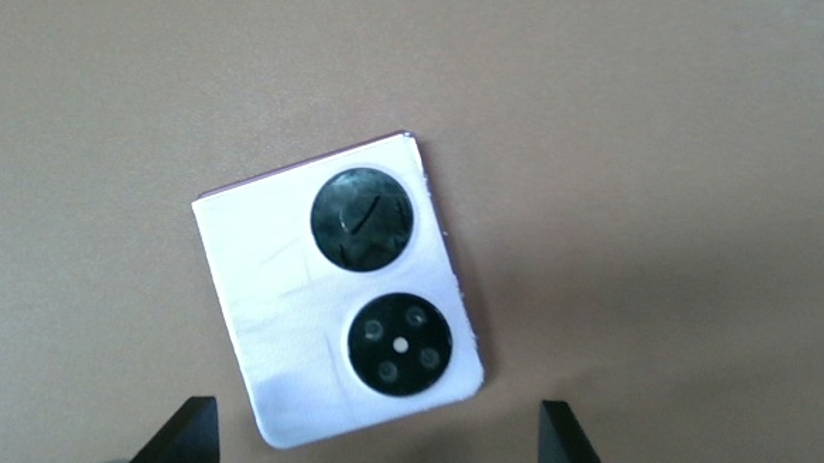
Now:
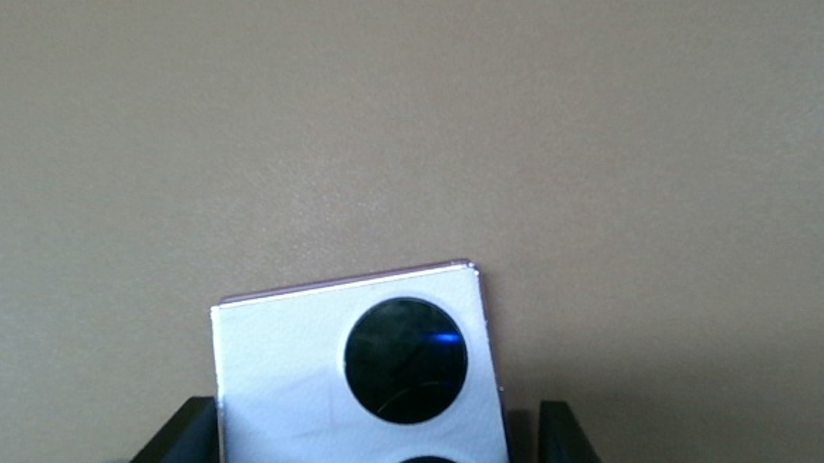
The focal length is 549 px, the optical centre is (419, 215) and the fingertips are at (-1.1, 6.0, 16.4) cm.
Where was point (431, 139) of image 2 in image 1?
[361, 30]
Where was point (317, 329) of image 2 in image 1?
[285, 207]
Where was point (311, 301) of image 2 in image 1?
[277, 184]
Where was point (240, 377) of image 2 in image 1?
[228, 256]
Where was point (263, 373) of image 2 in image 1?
[246, 249]
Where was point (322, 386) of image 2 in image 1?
[297, 252]
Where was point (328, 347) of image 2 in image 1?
[297, 220]
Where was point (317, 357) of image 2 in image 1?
[289, 230]
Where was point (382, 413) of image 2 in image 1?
[349, 265]
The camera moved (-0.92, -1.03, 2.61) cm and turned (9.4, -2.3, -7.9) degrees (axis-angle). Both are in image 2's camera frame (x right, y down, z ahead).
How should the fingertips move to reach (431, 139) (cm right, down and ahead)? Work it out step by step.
In image 1: (361, 30)
Lens distortion: small
Corrected for the turn = (361, 30) rotated by (-9.4, 2.3, 7.9) degrees = (404, 122)
Disparity in x = 404 - 431 = -27 px
Pixels from centre = 404 - 419 = -15 px
Depth = (focal length · move right - pixels from centre · move ahead) / disparity = (549 · (-0.92) - (-15) · 2.61) / (-27) = (-505.08 - (-39.15)) / (-27) = -465.93 / (-27) = 17.3 cm
Right of the camera = (x - centre x) · depth / focal length = (431 - 419) · 17.3 / 549 = 0.4 cm
Down from the camera = (y - centre y) · depth / focal length = (139 - 215) · 17.3 / 549 = -2.4 cm
From the fingertips = (right, down, depth) - fingertips = (0.4, -2.4, 17.3) - (-1.1, 6.0, 16.4) = (1.5, -8.4, 0.9) cm
Would the fingertips close on that exact spot? no
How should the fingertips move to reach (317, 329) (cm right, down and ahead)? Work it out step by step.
In image 1: (285, 207)
Lens distortion: small
Corrected for the turn = (285, 207) rotated by (-9.4, 2.3, 7.9) degrees = (303, 280)
Disparity in y = 280 - 329 = -49 px
Pixels from centre = 280 - 215 = 65 px
Depth = (focal length · move down - pixels from centre · move ahead) / disparity = (549 · (-1.03) - 65 · 2.61) / (-49) = (-565.47 - 169.65) / (-49) = -735.12 / (-49) = 15.0 cm
Right of the camera = (x - centre x) · depth / focal length = (317 - 419) · 15.0 / 549 = -2.8 cm
Down from the camera = (y - centre y) · depth / focal length = (329 - 215) · 15.0 / 549 = 3.1 cm
From the fingertips = (right, down, depth) - fingertips = (-2.8, 3.1, 15.0) - (-1.1, 6.0, 16.4) = (-1.7, -2.9, -1.4) cm
Would the fingertips close on that exact spot? no
